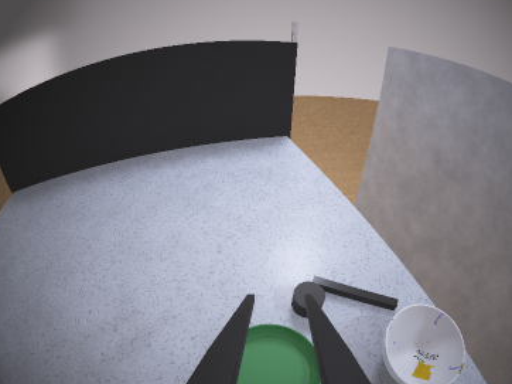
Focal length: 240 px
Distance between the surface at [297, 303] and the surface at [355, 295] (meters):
0.077
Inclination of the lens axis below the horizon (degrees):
34
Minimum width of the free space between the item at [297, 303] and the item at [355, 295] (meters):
0.007
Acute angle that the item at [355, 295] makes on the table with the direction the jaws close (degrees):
21
